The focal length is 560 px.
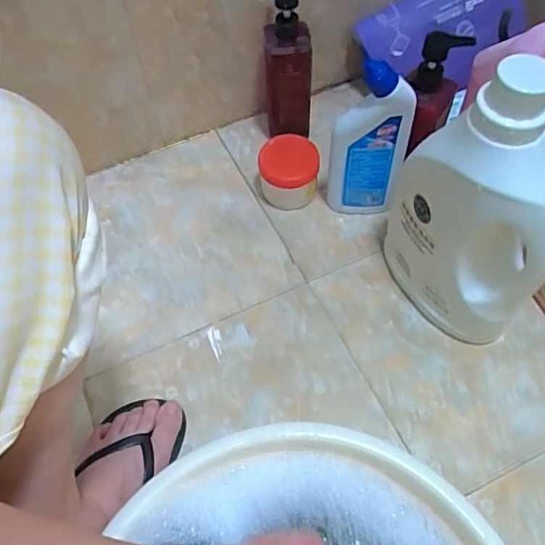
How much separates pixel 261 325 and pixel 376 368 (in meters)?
0.146

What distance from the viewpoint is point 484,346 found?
2.115 feet

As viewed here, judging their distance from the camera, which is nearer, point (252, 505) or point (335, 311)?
point (252, 505)

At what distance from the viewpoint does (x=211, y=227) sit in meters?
0.753

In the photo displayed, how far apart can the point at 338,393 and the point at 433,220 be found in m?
0.223

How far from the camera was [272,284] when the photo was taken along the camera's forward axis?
70.7cm

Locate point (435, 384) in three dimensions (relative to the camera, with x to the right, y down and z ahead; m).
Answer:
(0.183, 0.126, 0.626)

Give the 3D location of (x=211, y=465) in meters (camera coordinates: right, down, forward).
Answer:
(-0.051, 0.163, 0.468)

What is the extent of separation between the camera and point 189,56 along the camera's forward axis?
0.744 metres

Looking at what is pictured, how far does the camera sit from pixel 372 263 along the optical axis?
71.3cm

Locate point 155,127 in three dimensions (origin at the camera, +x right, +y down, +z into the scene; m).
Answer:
(-0.170, -0.211, 0.807)

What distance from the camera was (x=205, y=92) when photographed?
79.9cm

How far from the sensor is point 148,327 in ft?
2.233

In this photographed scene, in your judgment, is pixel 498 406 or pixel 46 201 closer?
pixel 46 201

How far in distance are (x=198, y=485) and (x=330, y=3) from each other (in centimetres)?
65.6

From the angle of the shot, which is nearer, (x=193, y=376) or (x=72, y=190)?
(x=72, y=190)

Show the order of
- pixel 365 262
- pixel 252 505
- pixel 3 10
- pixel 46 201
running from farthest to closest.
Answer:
pixel 365 262, pixel 3 10, pixel 252 505, pixel 46 201

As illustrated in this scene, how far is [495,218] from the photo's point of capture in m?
0.492

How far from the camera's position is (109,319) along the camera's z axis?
27.14 inches

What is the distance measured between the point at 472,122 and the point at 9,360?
1.317 ft

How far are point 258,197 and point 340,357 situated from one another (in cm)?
26.1

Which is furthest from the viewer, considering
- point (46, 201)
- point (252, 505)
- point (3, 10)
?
point (3, 10)

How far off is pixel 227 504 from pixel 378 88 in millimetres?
432
